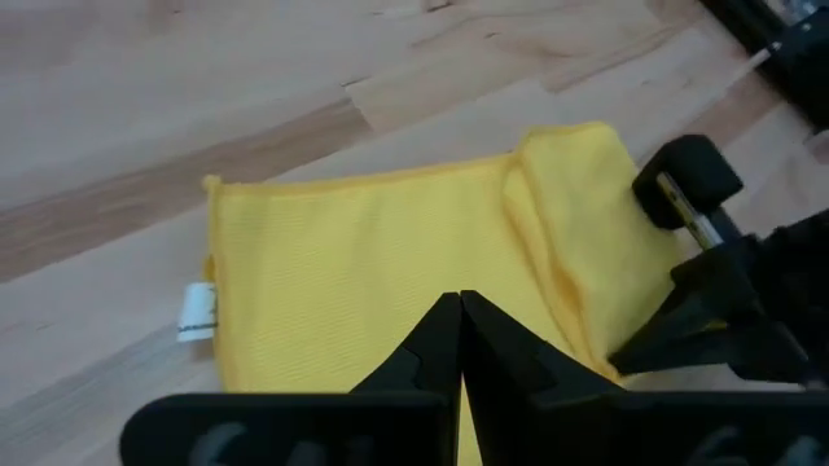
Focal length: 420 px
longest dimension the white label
2.4cm
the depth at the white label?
17.3cm
